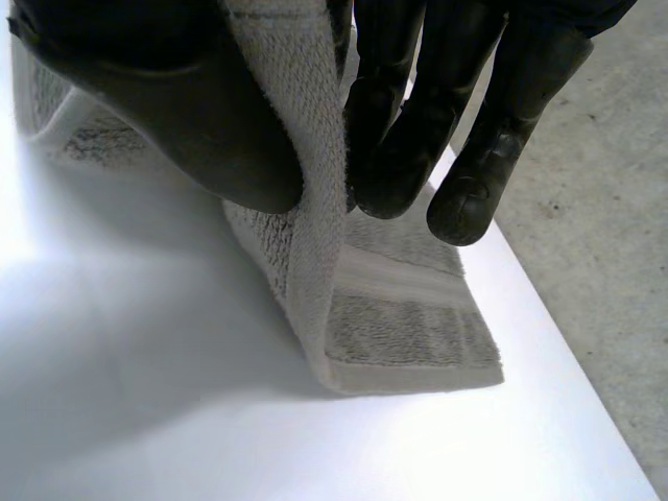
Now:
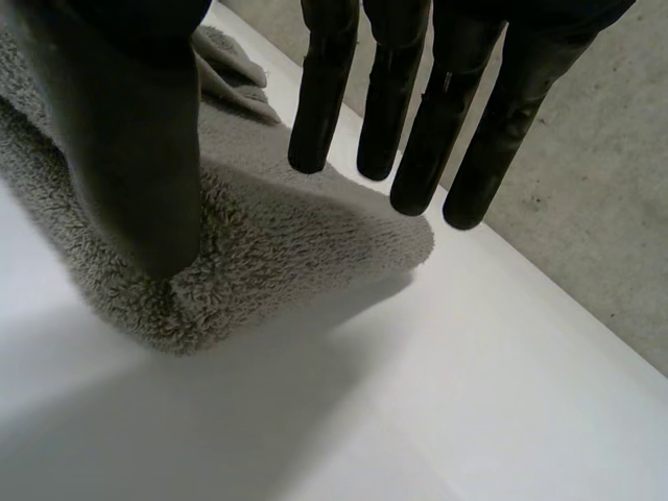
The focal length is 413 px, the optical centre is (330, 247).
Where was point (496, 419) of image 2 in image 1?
[308, 458]
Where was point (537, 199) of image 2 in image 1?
[554, 206]
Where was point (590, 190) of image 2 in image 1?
[617, 213]
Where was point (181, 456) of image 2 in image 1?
out of view
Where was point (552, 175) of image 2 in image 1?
[581, 184]
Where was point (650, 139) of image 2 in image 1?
out of view
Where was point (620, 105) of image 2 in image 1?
out of view
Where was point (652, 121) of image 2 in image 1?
out of view
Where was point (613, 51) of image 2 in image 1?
out of view
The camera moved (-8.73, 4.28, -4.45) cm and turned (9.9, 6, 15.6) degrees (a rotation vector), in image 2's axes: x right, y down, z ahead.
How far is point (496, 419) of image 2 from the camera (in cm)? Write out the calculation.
In image 1: (308, 458)
Lens distortion: small
Without the rotation = (308, 458) rotated by (-9.9, -6, -15.6) degrees = (335, 562)
Disparity in x = 335 - 496 = -161 px
Pixels from centre = 335 - 330 = 5 px
Depth = (focal length · move right - pixels from centre · move ahead) / disparity = (413 · (-8.73) - 5 · (-4.45)) / (-161) = (-3605.49 - (-22.25)) / (-161) = -3583.24 / (-161) = 22.3 cm
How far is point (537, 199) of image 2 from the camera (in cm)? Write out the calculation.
In image 1: (554, 206)
Lens distortion: small
Without the rotation = (554, 206) rotated by (-9.9, -6, -15.6) degrees = (490, 227)
Disparity in x = 490 - 537 = -47 px
Pixels from centre = 490 - 330 = 160 px
Depth = (focal length · move right - pixels from centre · move ahead) / disparity = (413 · (-8.73) - 160 · (-4.45)) / (-47) = (-3605.49 - (-712)) / (-47) = -2893.49 / (-47) = 61.6 cm
